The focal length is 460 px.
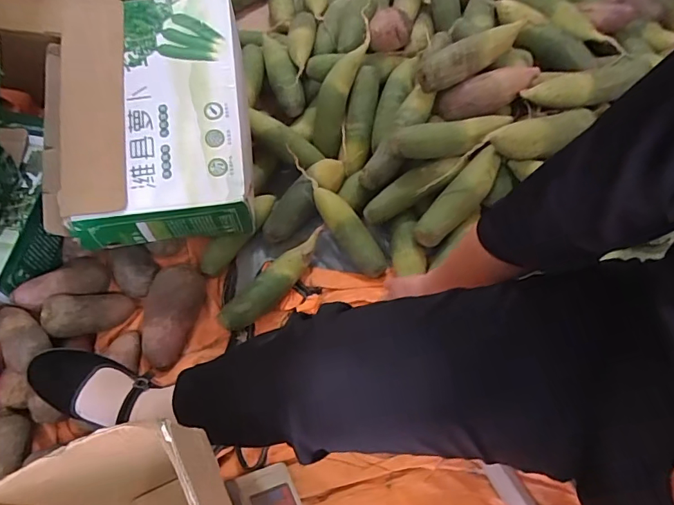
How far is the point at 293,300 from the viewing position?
0.77 m

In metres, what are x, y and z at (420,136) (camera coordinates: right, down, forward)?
(0.129, -0.182, 0.778)

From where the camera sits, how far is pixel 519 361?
0.36 m

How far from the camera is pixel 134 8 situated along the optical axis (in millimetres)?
721

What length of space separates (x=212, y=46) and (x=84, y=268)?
16.22 inches

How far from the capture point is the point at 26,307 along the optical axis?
64.9 centimetres

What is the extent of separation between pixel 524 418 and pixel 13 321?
66.4cm

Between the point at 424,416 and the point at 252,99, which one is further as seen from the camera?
the point at 252,99

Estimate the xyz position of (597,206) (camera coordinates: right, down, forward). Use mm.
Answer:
(164, -28, 319)

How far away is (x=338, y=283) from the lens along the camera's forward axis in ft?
2.64

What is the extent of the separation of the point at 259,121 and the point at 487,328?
0.63 m

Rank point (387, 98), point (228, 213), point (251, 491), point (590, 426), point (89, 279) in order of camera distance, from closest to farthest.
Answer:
1. point (590, 426)
2. point (251, 491)
3. point (228, 213)
4. point (89, 279)
5. point (387, 98)

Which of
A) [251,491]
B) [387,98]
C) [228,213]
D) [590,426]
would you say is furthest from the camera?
[387,98]

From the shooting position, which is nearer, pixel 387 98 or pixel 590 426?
pixel 590 426

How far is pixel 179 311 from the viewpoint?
2.285ft

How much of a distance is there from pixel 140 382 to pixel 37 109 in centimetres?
72.9

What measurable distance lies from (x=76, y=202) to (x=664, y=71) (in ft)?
2.12

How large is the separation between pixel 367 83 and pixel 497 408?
0.70 metres

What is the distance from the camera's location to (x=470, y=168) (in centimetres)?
81.1

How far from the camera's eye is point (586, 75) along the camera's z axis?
0.83m

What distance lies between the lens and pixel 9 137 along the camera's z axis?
0.74 m

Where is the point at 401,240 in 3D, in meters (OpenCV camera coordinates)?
(0.105, -0.018, 0.804)
